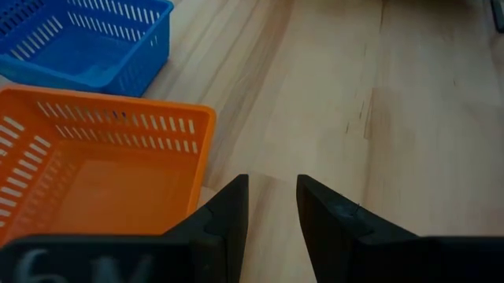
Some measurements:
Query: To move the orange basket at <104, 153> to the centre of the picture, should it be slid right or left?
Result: right
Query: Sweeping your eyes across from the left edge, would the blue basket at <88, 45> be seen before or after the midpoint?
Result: before
